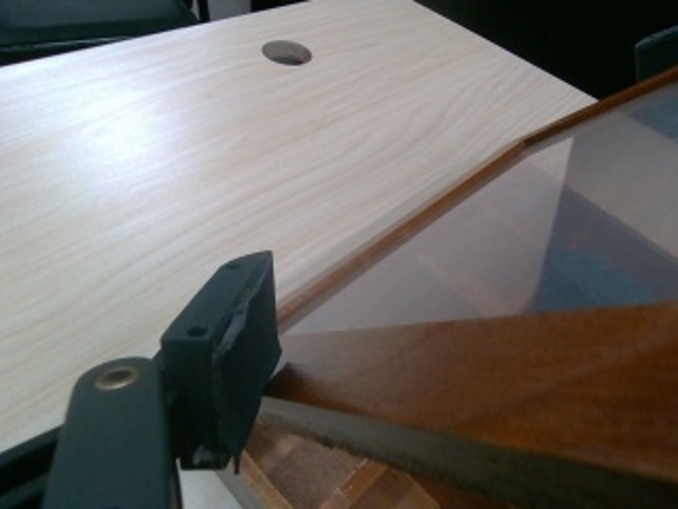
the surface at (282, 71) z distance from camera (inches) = 17.2
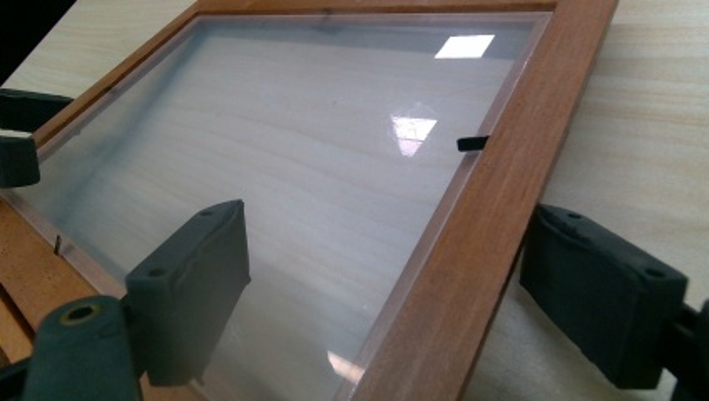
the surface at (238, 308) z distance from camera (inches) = 5.7
